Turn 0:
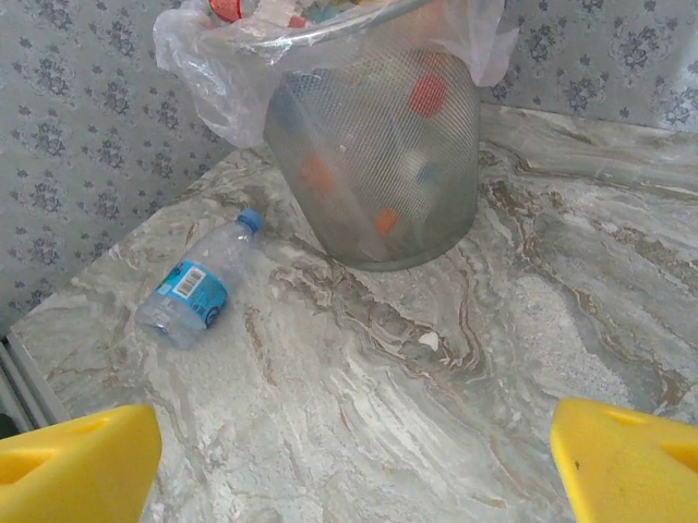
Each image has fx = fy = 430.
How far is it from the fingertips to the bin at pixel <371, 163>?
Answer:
307 mm
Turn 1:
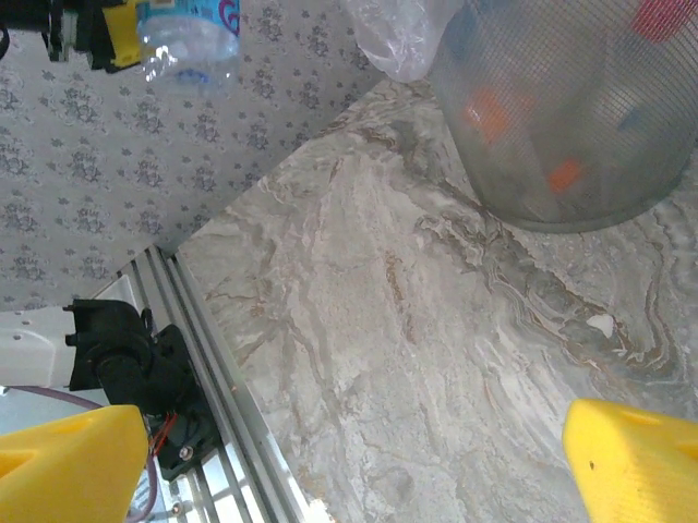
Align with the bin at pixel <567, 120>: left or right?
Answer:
right
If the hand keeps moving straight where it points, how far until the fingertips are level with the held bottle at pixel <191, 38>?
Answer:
286 mm
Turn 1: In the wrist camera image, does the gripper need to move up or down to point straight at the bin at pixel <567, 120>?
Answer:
up
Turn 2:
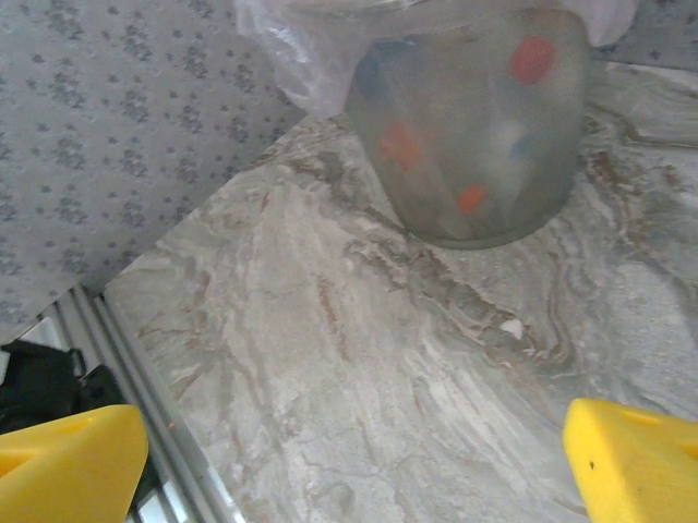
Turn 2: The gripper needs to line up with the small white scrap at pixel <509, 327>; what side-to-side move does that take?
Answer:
149 mm to the right
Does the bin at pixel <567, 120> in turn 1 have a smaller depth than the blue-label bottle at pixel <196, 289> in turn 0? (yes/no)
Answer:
yes
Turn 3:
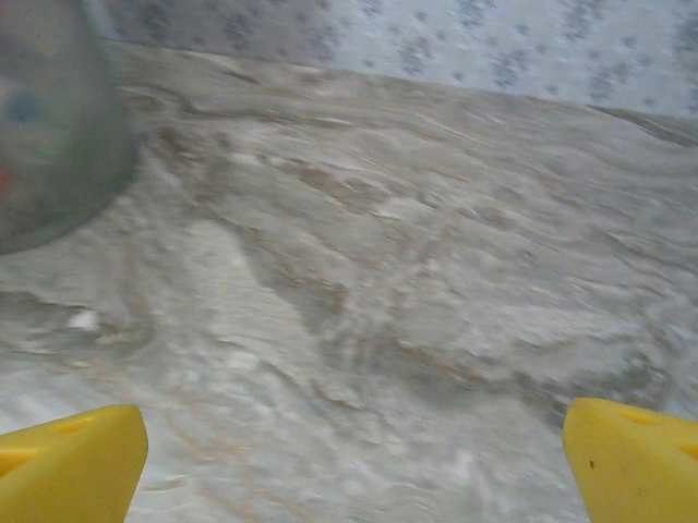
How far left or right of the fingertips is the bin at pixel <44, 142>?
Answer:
235 mm to the left
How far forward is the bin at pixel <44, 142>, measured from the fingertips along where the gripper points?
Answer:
263 mm
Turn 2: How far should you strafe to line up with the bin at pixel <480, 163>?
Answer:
111 mm to the right
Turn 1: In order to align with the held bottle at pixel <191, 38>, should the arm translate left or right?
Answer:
left
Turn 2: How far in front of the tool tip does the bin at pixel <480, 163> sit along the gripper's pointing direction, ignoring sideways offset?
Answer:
296 mm
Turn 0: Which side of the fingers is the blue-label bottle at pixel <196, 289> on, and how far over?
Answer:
171 mm to the left
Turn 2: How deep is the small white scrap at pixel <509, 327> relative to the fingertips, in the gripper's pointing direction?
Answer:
263 mm
